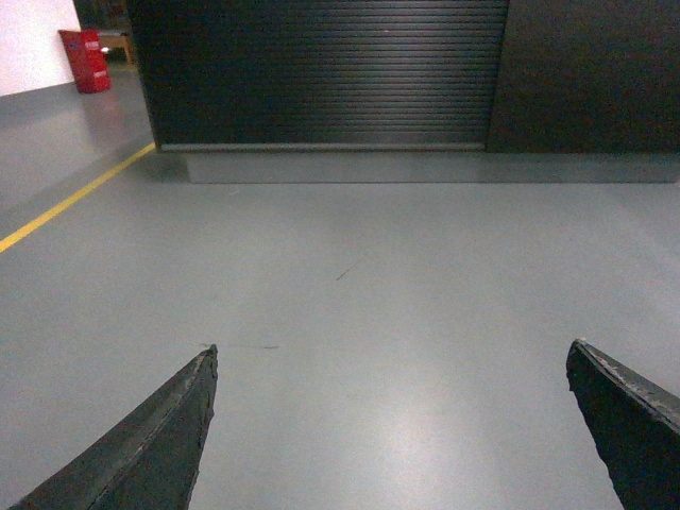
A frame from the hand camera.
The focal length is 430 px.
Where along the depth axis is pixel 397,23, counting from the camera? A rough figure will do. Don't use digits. one hundred forty-seven centimetres
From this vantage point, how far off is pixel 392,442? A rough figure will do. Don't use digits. seventy-six centimetres
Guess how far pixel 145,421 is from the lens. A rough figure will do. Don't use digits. eight centimetres
